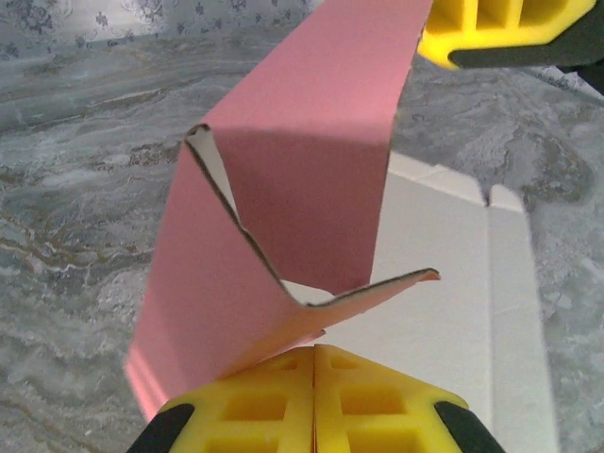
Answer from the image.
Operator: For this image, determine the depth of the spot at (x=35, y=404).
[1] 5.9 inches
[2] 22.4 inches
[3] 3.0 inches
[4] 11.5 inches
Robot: [1]
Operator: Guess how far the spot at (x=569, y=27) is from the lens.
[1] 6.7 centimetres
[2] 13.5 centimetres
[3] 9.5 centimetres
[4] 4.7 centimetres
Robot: [3]
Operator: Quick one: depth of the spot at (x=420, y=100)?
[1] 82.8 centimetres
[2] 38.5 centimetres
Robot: [2]
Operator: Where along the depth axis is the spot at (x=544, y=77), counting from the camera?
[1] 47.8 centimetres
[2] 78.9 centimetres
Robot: [1]
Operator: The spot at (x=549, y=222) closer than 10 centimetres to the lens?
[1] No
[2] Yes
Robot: [1]
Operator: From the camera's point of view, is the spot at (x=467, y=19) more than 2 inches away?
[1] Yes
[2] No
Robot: [1]
